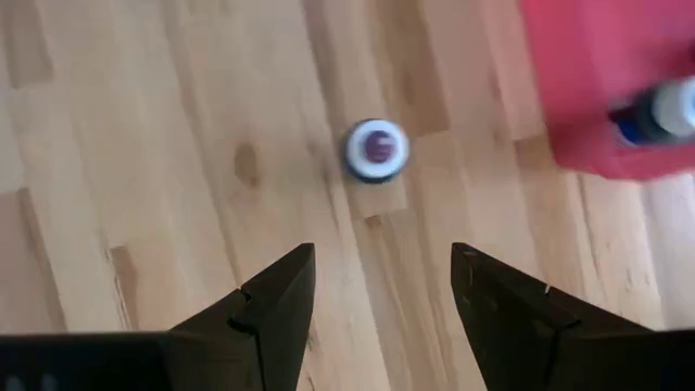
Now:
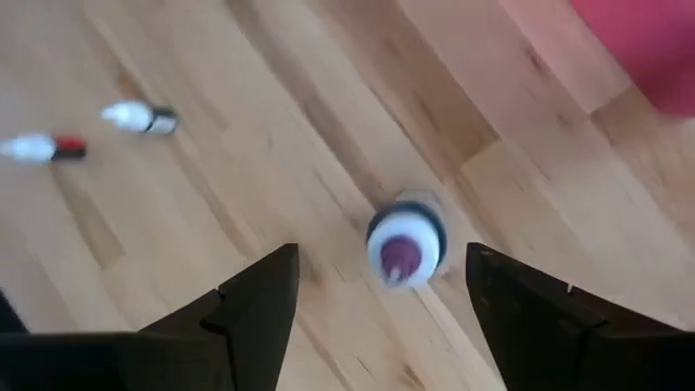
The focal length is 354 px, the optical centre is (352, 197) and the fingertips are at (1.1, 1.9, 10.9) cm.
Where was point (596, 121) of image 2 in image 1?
[516, 147]
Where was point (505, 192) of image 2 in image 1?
[437, 172]
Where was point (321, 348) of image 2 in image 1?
[231, 245]
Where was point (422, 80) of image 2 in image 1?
[414, 63]
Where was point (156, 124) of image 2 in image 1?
out of view
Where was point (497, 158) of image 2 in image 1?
[442, 143]
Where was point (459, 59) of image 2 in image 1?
[446, 59]
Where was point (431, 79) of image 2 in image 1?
[420, 64]
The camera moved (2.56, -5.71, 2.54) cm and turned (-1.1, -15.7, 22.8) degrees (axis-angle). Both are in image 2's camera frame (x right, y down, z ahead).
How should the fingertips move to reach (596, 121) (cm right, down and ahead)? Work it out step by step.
Same point in image 1: (516, 147)
Lens distortion: small
Without the rotation = (516, 147) rotated by (1.1, 15.7, -22.8) degrees = (610, 38)
Parallax in y = 38 - 121 = -83 px
Pixels from centre = 38 - 197 = -159 px
Depth = (focal length * move down - pixels from centre * move ahead) / parallax = (354 * (-5.71) - (-159) * 2.54) / (-83) = (-2021.34 - (-403.86)) / (-83) = -1617.48 / (-83) = 19.5 cm
Right of the camera: about 13.6 cm
Down from the camera: about -4.3 cm
Offset = (right, down, depth) - fingertips = (13.6, -4.3, 19.5) - (1.1, 1.9, 10.9) = (12.5, -6.2, 8.6) cm
Between the fingers? no
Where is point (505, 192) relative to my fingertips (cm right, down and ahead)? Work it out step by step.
Same point in image 1: (437, 172)
Lens distortion: small
Without the rotation = (437, 172) rotated by (1.1, 15.7, -22.8) degrees = (527, 107)
Parallax in y = 107 - 192 = -85 px
Pixels from centre = 107 - 197 = -90 px
Depth = (focal length * move down - pixels from centre * move ahead) / parallax = (354 * (-5.71) - (-90) * 2.54) / (-85) = (-2021.34 - (-228.6)) / (-85) = -1792.74 / (-85) = 21.1 cm
Right of the camera = (x - centre x) * depth / focal length = (505 - 352) * 21.1 / 354 = 9.1 cm
Down from the camera = (y - centre y) * depth / focal length = (192 - 197) * 21.1 / 354 = -0.3 cm
Offset = (right, down, depth) - fingertips = (9.1, -0.3, 21.1) - (1.1, 1.9, 10.9) = (8.0, -2.2, 10.2) cm
Between the fingers? no
